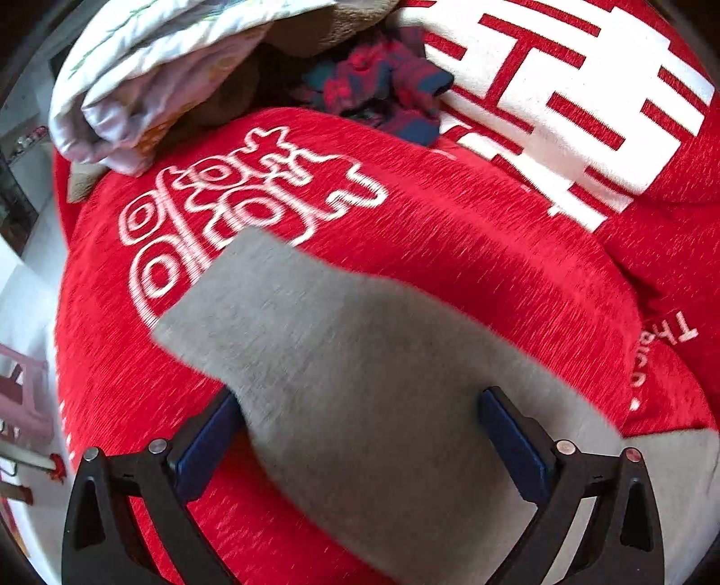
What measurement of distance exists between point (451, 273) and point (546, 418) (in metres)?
0.088

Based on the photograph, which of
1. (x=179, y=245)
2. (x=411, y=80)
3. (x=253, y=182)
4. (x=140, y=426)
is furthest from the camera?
(x=411, y=80)

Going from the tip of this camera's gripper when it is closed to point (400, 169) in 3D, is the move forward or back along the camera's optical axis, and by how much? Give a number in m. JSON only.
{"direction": "forward", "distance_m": 0.038}

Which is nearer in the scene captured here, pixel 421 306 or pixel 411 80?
pixel 421 306

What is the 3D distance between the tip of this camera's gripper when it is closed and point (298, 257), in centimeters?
6.8

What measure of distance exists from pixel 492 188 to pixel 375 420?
174 mm

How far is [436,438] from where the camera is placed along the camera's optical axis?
0.324 ft

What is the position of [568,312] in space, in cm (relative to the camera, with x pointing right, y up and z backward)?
(11.9, -0.3, -12.8)

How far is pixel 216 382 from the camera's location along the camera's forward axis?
10.4 cm

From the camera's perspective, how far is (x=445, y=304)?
4.94 inches

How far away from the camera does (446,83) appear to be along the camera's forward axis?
0.186 metres

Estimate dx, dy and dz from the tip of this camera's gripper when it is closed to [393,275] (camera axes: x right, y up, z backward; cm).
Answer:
(1.5, 5.0, -0.1)

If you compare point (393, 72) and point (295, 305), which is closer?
point (295, 305)

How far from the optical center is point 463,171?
0.581 ft

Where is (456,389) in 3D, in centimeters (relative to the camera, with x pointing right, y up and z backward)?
(3.9, -3.5, -10.8)

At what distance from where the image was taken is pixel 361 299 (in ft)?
0.406

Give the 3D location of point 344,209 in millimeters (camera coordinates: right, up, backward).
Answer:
(-10, 56, -151)

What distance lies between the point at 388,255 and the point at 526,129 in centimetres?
21.6

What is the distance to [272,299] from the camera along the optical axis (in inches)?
4.84

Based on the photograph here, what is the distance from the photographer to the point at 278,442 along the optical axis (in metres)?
0.094

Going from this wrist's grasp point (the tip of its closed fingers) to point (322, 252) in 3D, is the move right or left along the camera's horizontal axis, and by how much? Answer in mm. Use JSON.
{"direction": "left", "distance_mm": 20}

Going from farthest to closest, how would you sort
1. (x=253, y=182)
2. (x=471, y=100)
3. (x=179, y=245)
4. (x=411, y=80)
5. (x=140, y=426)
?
(x=471, y=100)
(x=411, y=80)
(x=253, y=182)
(x=179, y=245)
(x=140, y=426)

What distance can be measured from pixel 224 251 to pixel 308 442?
0.107 meters

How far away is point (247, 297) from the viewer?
0.123 metres

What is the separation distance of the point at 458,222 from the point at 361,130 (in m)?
0.116

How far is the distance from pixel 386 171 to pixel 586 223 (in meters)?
0.188

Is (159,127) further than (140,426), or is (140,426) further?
(159,127)
